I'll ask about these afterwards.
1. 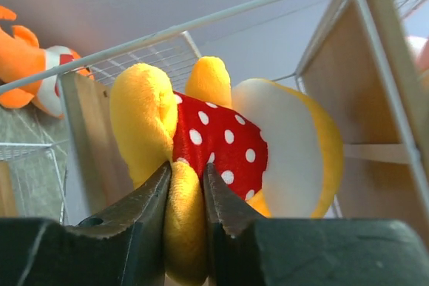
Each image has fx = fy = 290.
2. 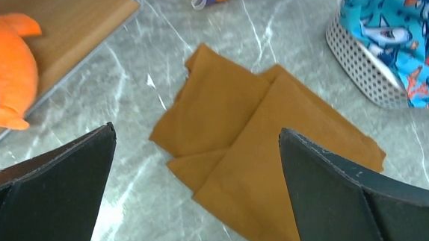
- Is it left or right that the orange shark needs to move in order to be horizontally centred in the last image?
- right
